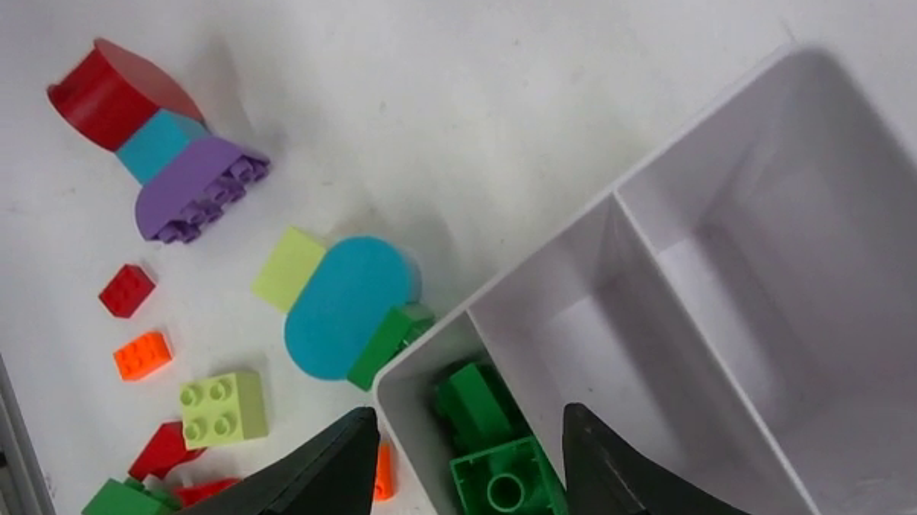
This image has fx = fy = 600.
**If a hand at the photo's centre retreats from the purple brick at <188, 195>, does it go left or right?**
right

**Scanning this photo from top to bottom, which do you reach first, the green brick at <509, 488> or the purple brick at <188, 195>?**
the purple brick

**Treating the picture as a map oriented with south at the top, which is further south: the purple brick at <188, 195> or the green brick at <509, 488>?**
the purple brick

